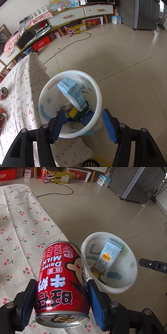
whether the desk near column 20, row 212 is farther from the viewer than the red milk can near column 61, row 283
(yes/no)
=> Yes
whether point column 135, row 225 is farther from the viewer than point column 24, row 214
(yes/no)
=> Yes
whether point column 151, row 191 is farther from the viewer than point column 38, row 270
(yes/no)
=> Yes
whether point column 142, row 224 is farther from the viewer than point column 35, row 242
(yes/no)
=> Yes
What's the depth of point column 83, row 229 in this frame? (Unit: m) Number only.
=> 0.808
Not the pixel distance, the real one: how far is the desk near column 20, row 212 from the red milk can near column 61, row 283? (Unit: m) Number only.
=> 0.253
